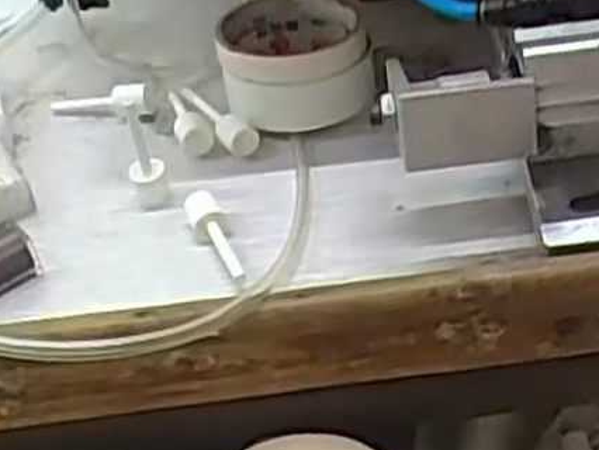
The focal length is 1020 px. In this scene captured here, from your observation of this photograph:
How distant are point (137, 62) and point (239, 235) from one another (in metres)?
0.196

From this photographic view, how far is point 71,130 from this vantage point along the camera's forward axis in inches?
25.36

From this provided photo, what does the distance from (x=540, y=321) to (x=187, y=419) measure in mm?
188

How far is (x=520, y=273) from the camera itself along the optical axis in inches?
19.06

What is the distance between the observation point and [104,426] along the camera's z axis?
1.748ft

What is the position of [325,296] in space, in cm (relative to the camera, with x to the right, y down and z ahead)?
(1.3, 3.4, 49.0)

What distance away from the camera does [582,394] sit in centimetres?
54.1

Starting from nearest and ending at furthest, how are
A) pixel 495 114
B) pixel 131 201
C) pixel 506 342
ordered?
pixel 495 114 < pixel 506 342 < pixel 131 201

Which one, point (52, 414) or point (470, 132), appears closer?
point (470, 132)

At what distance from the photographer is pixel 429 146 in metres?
0.449

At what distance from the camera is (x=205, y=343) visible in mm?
490

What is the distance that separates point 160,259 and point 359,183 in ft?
0.375

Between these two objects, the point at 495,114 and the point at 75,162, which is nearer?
the point at 495,114

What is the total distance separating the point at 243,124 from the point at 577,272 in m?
0.211

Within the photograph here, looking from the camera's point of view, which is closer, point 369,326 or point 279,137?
point 369,326

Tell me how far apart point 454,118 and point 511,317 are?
10.6cm

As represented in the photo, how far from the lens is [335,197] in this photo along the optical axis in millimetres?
552

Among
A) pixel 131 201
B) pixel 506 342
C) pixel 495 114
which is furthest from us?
pixel 131 201

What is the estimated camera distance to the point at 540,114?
0.459m

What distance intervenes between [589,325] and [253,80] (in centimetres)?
23.2

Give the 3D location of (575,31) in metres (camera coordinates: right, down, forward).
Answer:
(0.126, -0.088, 0.461)

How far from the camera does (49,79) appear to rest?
690mm

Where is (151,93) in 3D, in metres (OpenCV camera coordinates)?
(-0.092, -0.082, 0.647)
